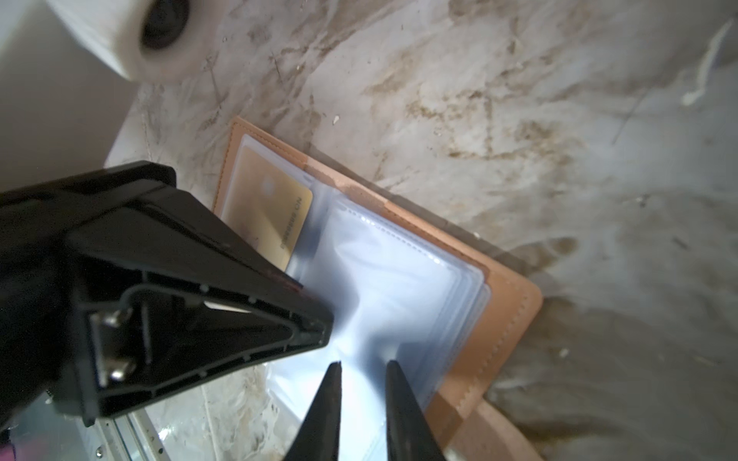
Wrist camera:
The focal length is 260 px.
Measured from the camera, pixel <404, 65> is 10.1cm away.
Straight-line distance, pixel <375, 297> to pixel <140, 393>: 8.8cm.
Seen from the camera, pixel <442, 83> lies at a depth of 9.4cm.
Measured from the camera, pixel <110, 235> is 7.2cm away.
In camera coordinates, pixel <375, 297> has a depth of 10.2cm.
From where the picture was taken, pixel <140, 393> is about 9.0cm away.
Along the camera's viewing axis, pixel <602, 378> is 7.3cm out.
